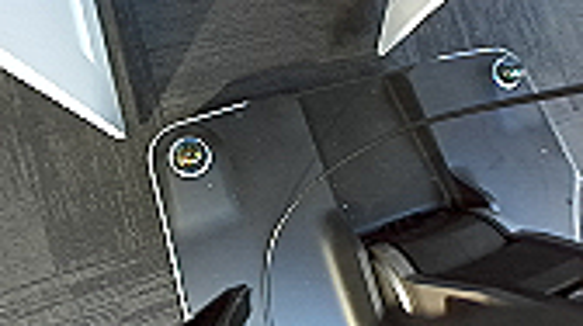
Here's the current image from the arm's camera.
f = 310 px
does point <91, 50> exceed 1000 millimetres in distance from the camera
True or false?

False

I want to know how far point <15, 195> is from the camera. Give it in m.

0.598

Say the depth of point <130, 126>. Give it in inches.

26.1

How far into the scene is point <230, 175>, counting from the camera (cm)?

42.7

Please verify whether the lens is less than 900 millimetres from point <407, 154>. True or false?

True

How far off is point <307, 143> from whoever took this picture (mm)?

458

